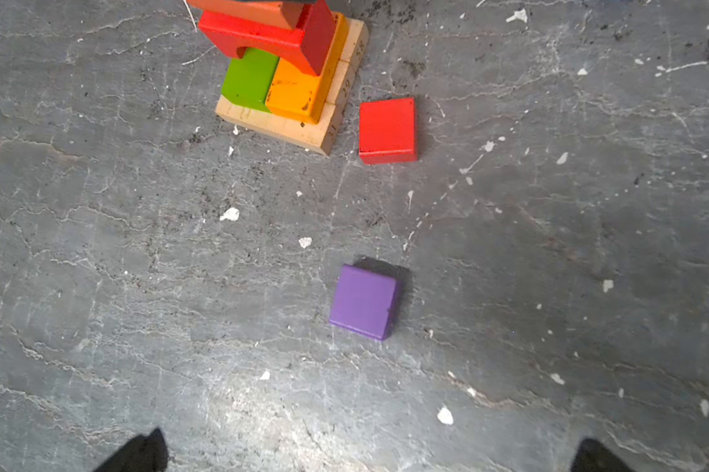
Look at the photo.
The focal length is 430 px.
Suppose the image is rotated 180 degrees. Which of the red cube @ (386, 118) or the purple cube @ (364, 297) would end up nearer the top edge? the purple cube
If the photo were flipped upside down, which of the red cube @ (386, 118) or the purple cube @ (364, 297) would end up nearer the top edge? the purple cube
